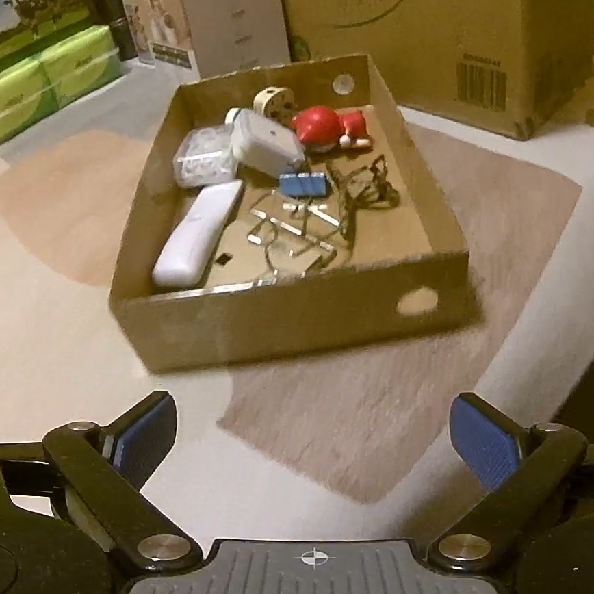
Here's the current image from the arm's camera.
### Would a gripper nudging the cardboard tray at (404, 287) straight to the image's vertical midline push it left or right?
left

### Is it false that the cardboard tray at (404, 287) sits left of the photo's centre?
yes

